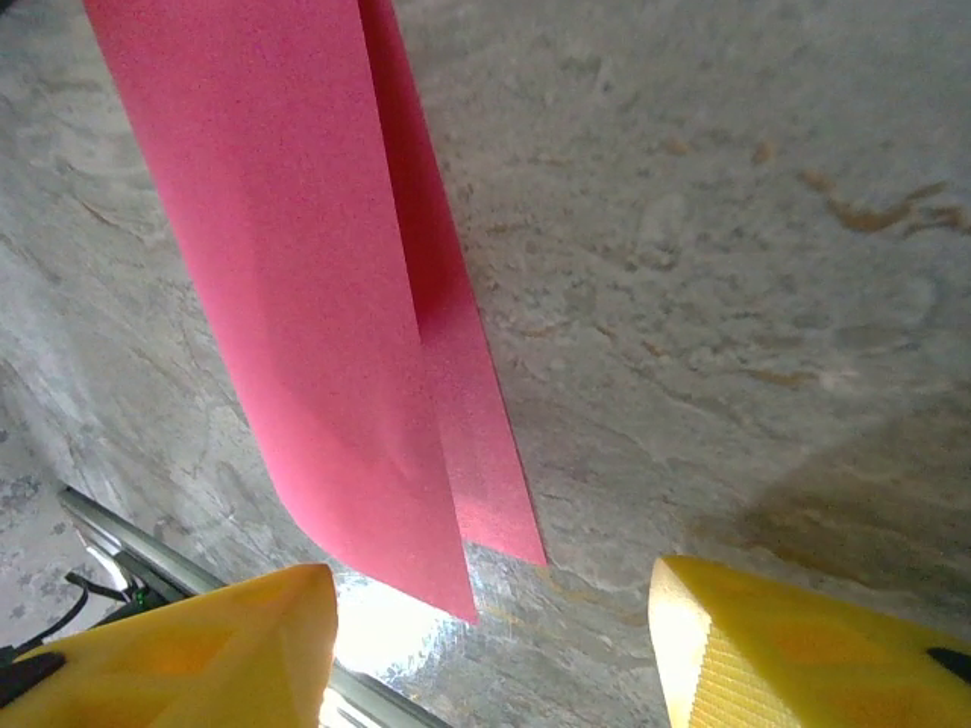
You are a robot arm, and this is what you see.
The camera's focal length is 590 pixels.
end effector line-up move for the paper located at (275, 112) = 4.0 cm left, then 6.8 cm up.
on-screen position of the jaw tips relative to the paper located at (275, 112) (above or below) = Below.
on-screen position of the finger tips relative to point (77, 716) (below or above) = Above.
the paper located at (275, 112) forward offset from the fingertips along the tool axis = 4.8 cm.
